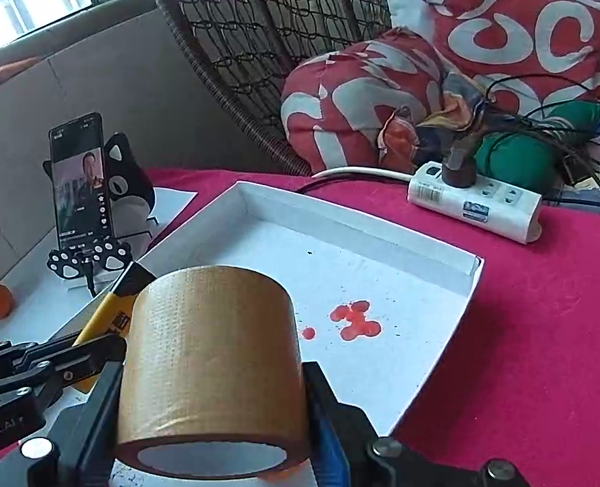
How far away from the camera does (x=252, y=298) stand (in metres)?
0.106

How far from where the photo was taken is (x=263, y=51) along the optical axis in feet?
1.935

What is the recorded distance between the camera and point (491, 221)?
1.058 ft

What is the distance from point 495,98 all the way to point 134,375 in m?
0.718

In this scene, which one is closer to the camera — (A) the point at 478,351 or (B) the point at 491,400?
(B) the point at 491,400

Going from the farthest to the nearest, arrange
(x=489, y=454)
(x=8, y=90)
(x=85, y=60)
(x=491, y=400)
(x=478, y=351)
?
(x=85, y=60)
(x=8, y=90)
(x=478, y=351)
(x=491, y=400)
(x=489, y=454)

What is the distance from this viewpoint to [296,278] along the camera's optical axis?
342mm

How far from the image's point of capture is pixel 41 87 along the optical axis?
1.499 ft

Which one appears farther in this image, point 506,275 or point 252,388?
point 506,275

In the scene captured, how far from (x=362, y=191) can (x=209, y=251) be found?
0.170m

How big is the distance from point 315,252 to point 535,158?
295 mm

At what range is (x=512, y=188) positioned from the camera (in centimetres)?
33.5

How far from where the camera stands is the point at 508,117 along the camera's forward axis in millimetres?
600

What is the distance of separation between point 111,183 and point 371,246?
29.1 cm

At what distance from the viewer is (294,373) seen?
9.9 cm

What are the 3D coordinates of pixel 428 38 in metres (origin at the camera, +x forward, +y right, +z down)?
(0.663, 0.260, -0.380)

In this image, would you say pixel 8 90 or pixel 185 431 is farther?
pixel 8 90

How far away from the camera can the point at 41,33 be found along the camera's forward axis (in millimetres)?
461

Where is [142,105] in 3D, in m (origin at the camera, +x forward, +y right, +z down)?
(0.624, -0.259, -0.241)

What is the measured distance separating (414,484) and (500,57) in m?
0.739

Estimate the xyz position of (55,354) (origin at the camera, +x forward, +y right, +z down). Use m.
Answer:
(0.168, -0.120, 0.056)

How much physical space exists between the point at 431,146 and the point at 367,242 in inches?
8.46

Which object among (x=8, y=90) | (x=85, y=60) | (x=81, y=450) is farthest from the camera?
(x=85, y=60)
